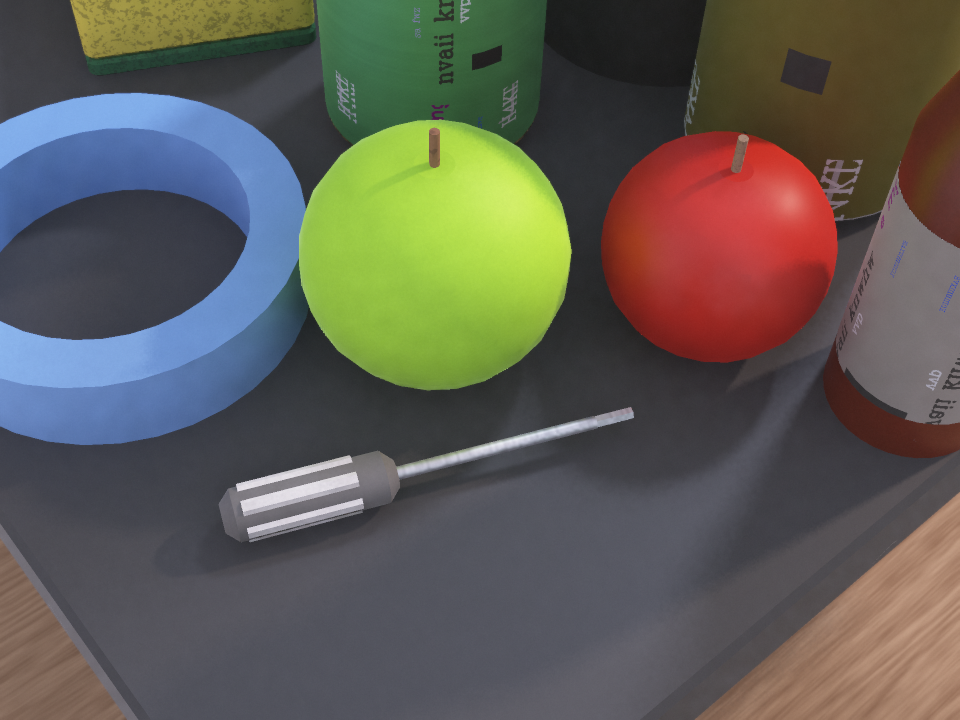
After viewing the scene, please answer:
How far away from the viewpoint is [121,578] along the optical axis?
0.313 m

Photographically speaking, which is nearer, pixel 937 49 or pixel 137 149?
pixel 937 49

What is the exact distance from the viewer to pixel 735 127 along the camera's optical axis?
371 millimetres

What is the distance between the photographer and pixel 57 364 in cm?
32.1

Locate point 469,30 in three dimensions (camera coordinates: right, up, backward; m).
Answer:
(-0.003, 0.088, -0.355)

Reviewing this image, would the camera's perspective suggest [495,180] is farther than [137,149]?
No

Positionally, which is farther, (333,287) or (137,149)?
(137,149)

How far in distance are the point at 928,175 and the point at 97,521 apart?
206 mm

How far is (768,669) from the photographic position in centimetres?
95.4

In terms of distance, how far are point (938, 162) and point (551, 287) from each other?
0.092m

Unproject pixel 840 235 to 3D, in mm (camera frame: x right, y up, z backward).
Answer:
(104, 36, -386)

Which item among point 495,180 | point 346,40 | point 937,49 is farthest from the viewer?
point 346,40

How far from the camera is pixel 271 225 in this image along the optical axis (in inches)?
13.81

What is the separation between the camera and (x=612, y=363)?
35.6 cm

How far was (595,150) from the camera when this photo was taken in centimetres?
40.6

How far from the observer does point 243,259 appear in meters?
0.343

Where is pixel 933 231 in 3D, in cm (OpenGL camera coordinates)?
(9.7, 2.7, -28.5)

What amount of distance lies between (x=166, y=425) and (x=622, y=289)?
0.393 ft

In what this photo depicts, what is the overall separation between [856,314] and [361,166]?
12.5cm

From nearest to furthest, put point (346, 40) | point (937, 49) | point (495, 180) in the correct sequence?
point (495, 180) < point (937, 49) < point (346, 40)

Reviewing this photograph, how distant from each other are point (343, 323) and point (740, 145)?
0.338ft

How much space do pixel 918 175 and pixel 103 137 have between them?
0.220m

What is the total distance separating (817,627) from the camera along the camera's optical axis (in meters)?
0.975
